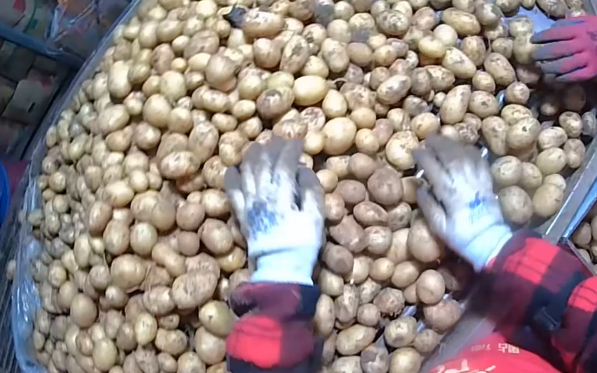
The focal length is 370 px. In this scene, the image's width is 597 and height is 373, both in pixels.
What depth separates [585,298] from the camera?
287mm

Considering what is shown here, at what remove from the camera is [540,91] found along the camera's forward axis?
498mm

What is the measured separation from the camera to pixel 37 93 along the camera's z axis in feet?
5.516

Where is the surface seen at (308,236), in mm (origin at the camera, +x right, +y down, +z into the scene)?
(11, 52, 384)

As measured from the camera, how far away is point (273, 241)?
1.240 ft

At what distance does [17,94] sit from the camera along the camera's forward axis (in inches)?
62.07

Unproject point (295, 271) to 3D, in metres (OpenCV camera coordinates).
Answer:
(-0.004, 0.087, 0.373)

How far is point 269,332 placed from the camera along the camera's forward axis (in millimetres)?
339

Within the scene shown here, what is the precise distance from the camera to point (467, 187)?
420 millimetres

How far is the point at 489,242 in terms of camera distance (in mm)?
399

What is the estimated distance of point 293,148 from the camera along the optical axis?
0.412 m

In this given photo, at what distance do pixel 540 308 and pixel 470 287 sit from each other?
6.85 inches

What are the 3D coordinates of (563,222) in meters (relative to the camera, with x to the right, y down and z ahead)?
(0.395, 0.046, 0.446)
